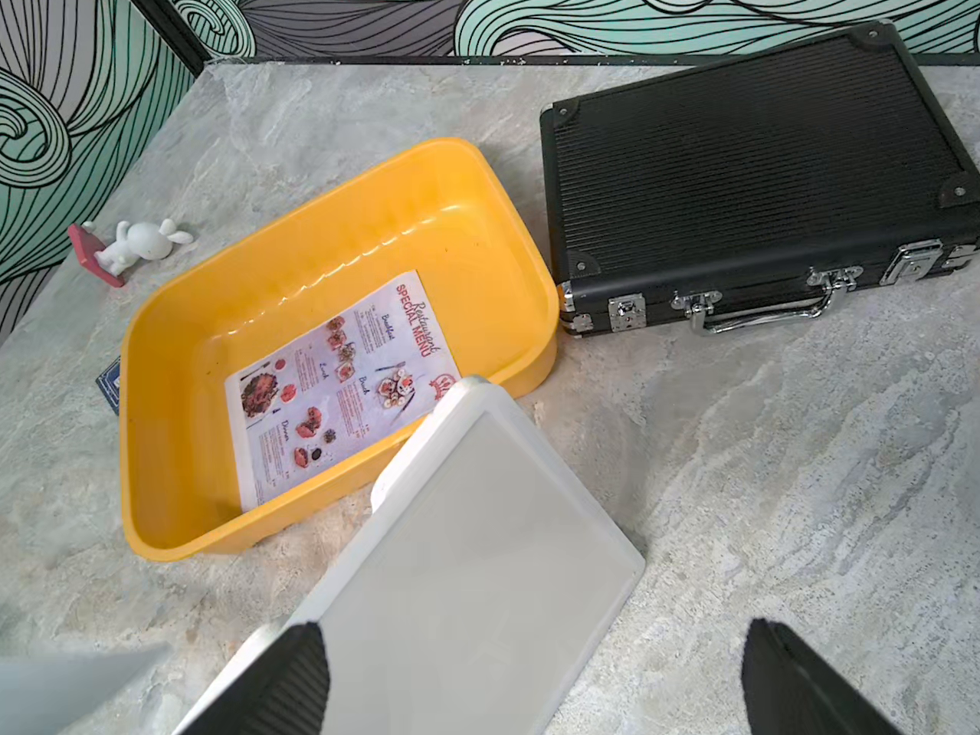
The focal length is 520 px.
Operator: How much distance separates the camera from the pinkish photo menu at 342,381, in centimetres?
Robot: 46.2 cm
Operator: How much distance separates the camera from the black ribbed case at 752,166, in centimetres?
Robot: 39.0 cm
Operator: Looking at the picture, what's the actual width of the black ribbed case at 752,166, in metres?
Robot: 0.293 m
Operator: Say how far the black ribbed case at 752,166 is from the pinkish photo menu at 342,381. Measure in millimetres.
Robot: 374 mm
